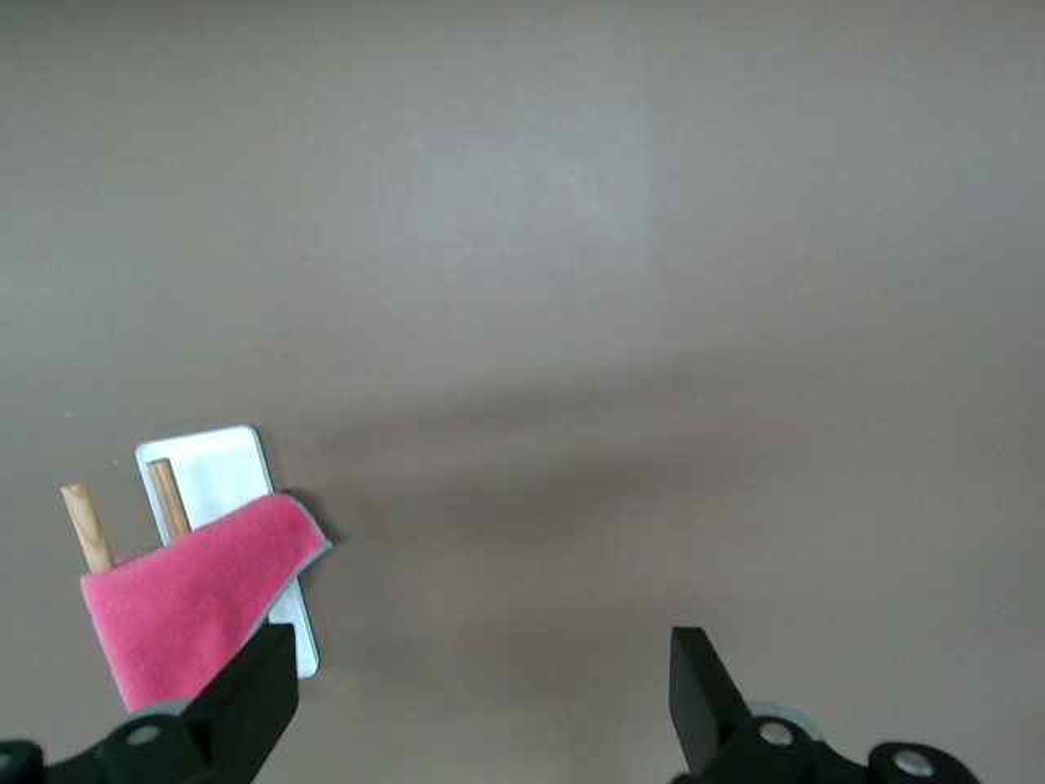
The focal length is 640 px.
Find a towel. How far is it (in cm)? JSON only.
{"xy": [175, 611], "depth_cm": 44.2}
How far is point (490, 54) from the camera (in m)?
0.48
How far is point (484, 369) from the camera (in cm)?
53.4
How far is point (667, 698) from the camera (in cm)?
60.1
